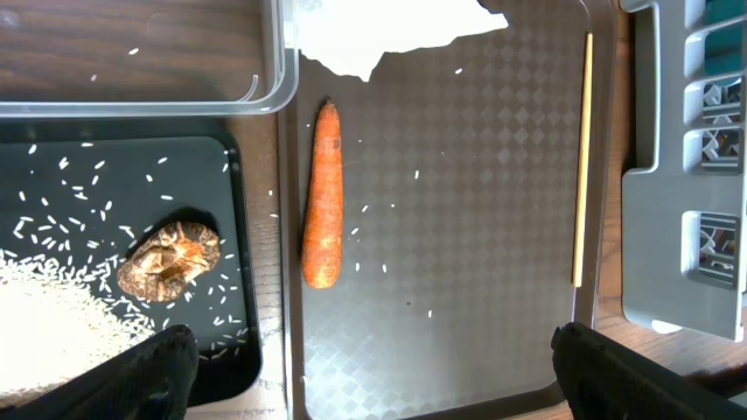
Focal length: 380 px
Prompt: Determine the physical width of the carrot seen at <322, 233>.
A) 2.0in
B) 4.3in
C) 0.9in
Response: C) 0.9in

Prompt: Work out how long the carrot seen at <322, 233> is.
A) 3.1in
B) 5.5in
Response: B) 5.5in

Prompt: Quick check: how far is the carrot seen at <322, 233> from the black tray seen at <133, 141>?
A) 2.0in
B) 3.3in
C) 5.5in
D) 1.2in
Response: C) 5.5in

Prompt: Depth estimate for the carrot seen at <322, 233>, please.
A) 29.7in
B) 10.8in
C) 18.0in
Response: B) 10.8in

